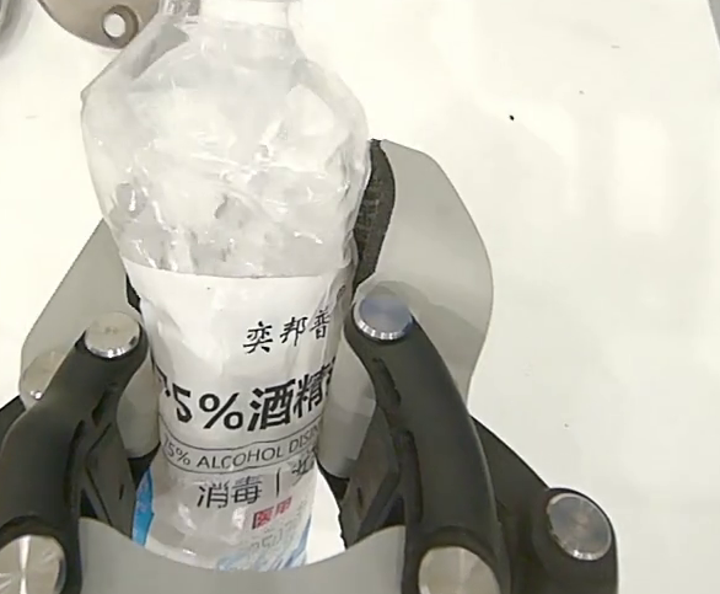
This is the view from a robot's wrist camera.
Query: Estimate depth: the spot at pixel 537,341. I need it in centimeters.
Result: 17.6
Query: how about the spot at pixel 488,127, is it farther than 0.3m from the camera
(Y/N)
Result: N.
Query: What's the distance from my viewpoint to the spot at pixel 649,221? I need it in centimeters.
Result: 16.2
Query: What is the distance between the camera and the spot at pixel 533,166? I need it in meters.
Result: 0.165
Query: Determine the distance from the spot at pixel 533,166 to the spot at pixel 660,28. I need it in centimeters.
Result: 4.7
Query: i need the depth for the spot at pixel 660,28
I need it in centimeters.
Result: 14.9
